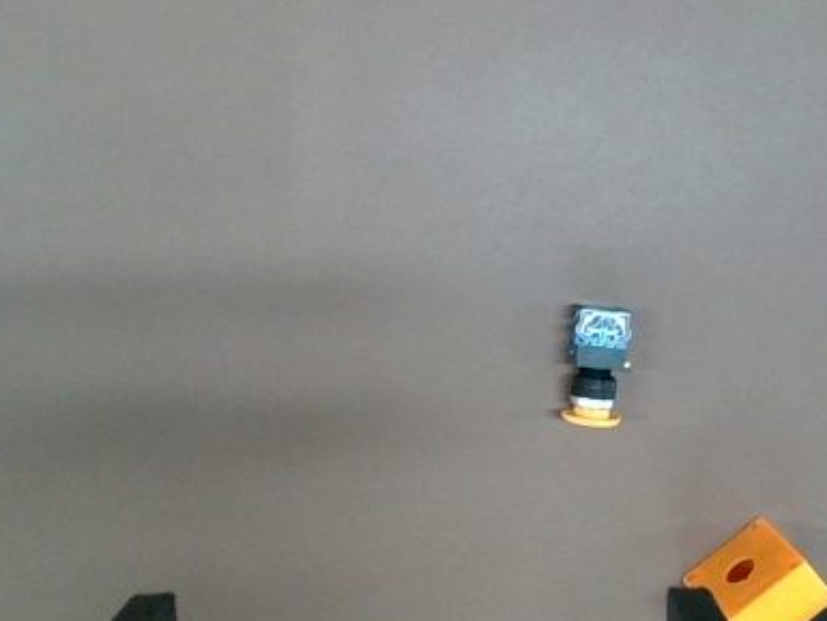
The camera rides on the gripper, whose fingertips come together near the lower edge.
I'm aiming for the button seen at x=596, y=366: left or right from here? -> right
